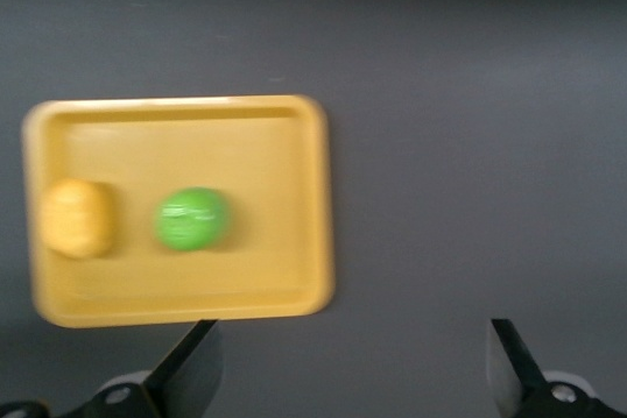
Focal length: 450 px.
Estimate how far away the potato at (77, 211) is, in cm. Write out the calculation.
Real size ≈ 8.9 cm
Edges: (71, 257), (82, 180)
Size in the image = √((82 - 71)² + (257 - 180)²) = 78 px
Depth = focal length · real size / size in the image = 450 · 8.9 / 78 = 51.3 cm
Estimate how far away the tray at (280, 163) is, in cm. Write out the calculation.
Real size ≈ 36.2 cm
Edges: (28, 216), (331, 203)
Size in the image = √((331 - 28)² + (216 - 203)²) = 303 px
Depth = focal length · real size / size in the image = 450 · 36.2 / 303 = 53.8 cm
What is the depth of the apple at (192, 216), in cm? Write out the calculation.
Real size ≈ 7.3 cm
Edges: (192, 188), (192, 250)
Size in the image = 250 - 188 = 62 px
Depth = focal length · real size / size in the image = 450 · 7.3 / 62 = 53.0 cm
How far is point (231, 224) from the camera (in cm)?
55.7
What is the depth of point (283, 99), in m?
0.53
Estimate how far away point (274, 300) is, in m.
0.55
